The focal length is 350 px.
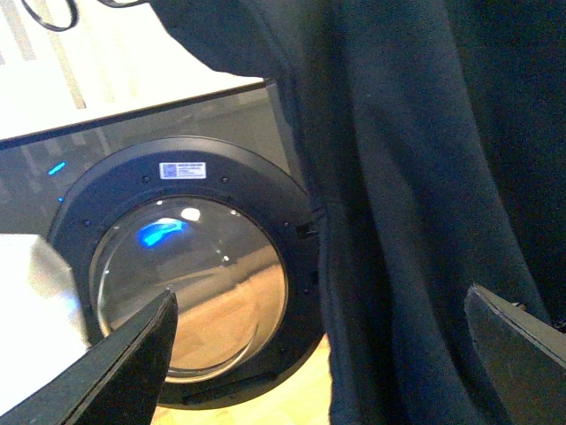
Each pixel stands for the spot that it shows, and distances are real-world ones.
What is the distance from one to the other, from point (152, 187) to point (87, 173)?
96 millimetres

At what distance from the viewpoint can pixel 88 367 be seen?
0.223 feet

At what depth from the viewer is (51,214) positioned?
0.577 m

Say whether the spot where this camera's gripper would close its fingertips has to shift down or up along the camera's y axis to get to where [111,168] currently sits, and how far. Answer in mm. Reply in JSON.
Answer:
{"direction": "up", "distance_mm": 92}

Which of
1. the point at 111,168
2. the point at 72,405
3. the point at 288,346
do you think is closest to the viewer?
the point at 72,405

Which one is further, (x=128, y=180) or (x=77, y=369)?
(x=128, y=180)

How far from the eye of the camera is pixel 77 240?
527 millimetres

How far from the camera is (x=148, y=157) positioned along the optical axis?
0.511 m

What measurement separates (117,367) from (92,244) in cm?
53.4

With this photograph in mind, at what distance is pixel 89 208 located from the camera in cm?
51.9

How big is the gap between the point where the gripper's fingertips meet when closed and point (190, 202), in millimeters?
469

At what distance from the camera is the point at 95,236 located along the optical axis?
53.2 centimetres

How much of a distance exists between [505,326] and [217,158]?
1.566 feet

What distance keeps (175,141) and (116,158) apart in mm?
89

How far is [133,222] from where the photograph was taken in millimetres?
539

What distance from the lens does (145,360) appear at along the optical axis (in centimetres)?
8.0

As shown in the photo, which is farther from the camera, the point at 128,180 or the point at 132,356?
the point at 128,180

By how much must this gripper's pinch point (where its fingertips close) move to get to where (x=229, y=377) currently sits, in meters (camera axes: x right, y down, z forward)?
(-0.106, 0.272, 0.541)

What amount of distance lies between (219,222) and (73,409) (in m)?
0.501

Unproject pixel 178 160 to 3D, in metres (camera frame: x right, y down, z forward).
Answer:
(-0.155, -0.083, 0.518)

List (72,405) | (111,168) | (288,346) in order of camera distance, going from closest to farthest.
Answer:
(72,405)
(111,168)
(288,346)

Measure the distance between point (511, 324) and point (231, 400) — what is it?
67.8 centimetres

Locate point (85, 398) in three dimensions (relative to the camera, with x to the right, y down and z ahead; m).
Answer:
(-0.035, 0.032, 0.061)

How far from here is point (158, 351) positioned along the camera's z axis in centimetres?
8.6

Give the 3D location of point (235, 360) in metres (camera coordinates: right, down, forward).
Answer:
(-0.083, 0.251, 0.613)

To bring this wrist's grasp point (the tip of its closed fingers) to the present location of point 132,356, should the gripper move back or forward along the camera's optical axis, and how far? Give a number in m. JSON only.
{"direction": "back", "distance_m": 0.026}
